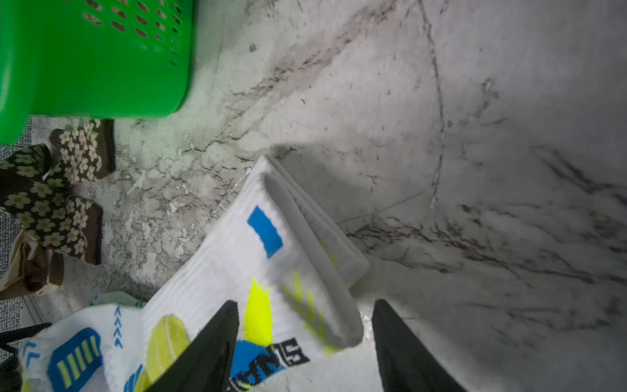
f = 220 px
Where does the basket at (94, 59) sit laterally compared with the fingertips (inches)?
left: 4.8
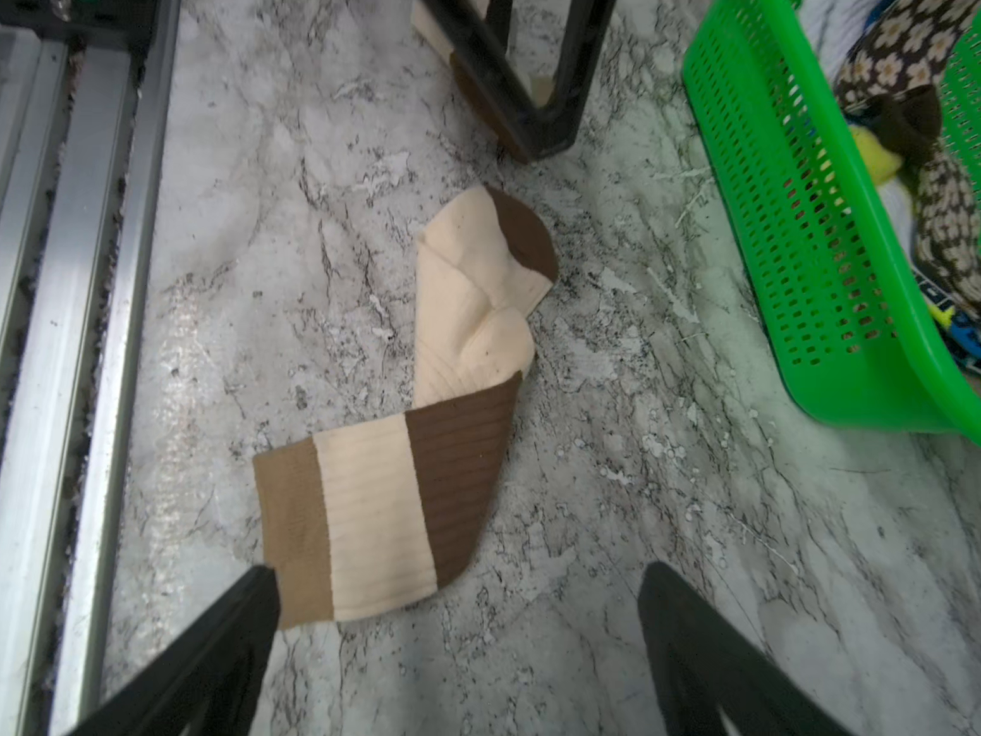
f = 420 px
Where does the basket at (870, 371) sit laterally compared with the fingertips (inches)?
right: 8.6
